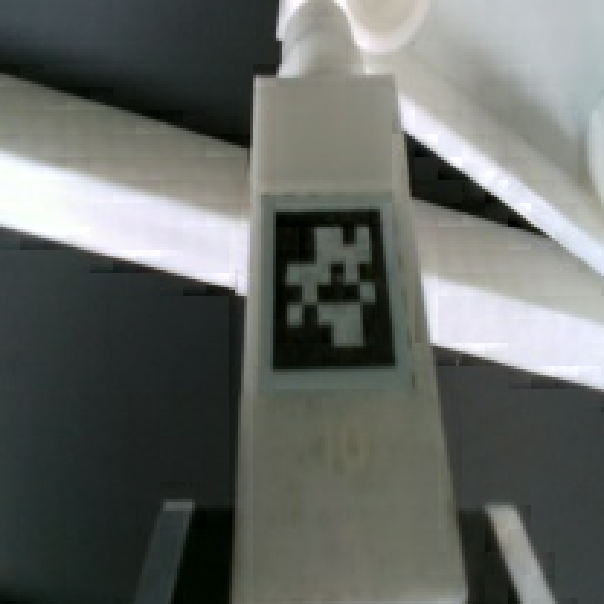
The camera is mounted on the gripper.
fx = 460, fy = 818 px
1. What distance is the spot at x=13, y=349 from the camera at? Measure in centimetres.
~24.8 cm.
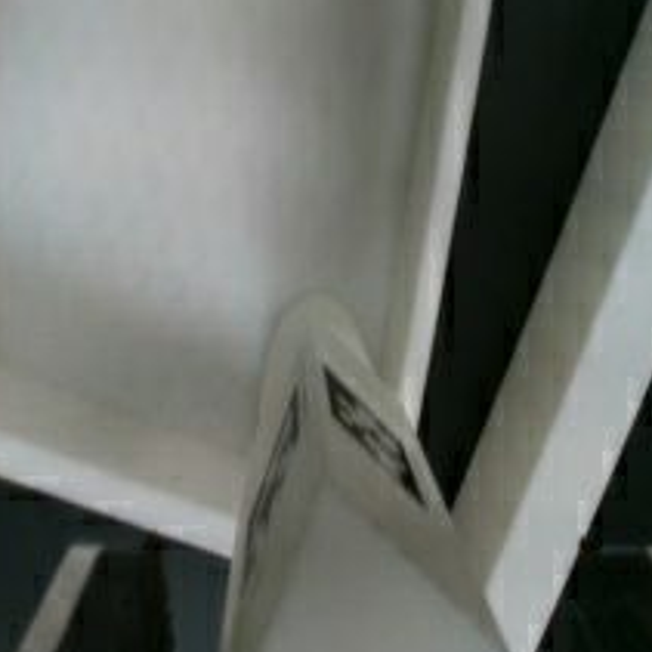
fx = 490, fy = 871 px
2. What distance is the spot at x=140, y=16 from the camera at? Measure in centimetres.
~13.7 cm.
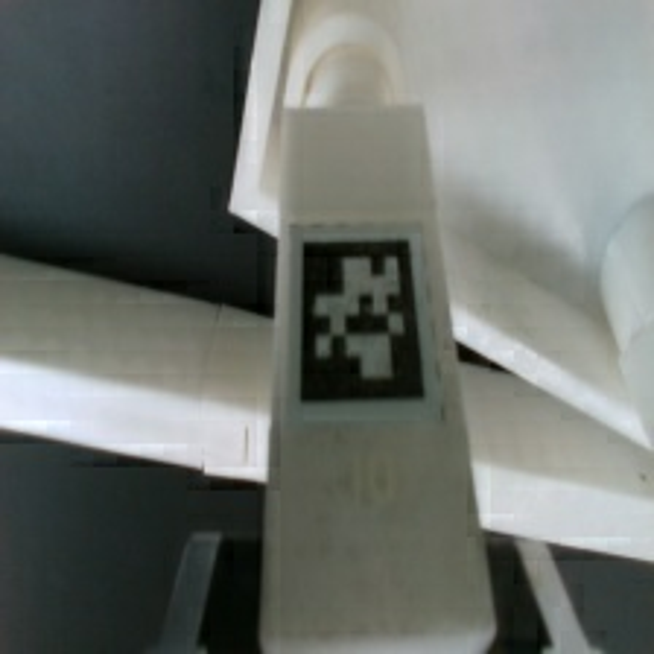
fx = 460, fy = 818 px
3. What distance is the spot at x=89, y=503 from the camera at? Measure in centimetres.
~22.4 cm.
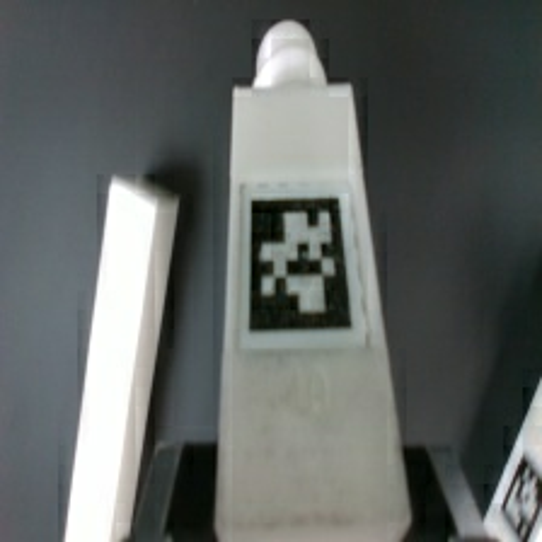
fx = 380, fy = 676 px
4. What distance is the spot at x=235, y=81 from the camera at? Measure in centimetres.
~18.6 cm.
